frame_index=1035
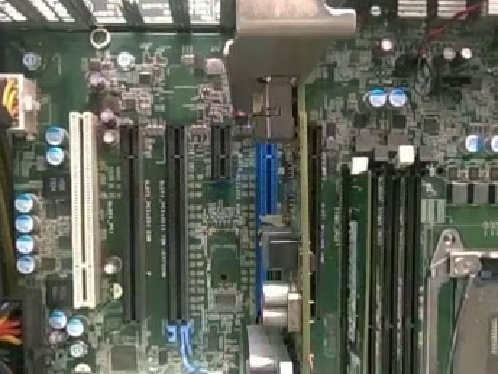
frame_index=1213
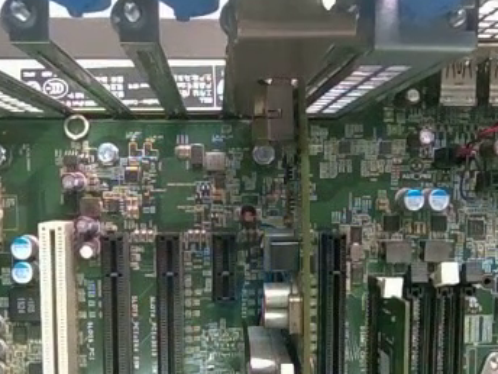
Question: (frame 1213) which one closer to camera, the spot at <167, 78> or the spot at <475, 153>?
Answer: the spot at <167, 78>

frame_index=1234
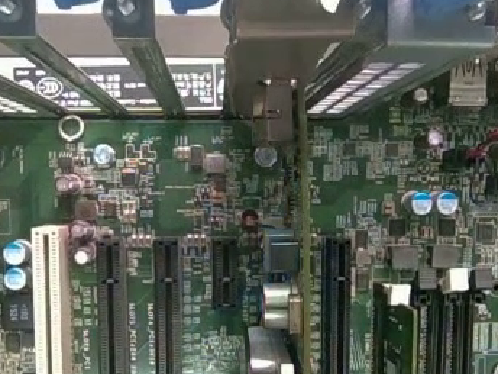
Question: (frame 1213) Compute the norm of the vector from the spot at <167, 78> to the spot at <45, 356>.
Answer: 11.5 cm

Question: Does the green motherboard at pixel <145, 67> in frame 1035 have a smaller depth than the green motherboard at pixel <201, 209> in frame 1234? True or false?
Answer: false

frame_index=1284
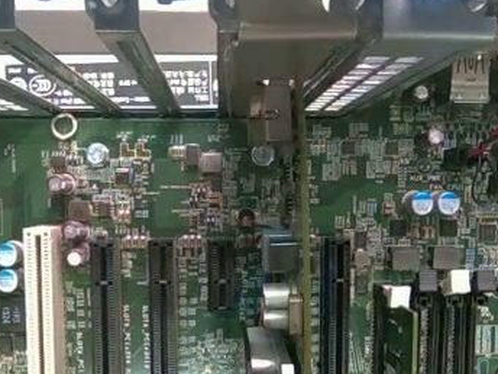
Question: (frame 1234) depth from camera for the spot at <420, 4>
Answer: 9.9 cm

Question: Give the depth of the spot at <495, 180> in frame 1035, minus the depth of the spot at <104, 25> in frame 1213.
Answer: 16.2 cm

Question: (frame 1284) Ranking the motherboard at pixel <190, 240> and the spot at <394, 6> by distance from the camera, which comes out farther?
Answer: the motherboard at pixel <190, 240>

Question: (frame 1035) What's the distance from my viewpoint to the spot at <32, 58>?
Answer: 26.0 cm

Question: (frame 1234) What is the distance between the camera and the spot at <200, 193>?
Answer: 20.9 cm

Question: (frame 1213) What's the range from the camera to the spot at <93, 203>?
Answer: 21.3 cm

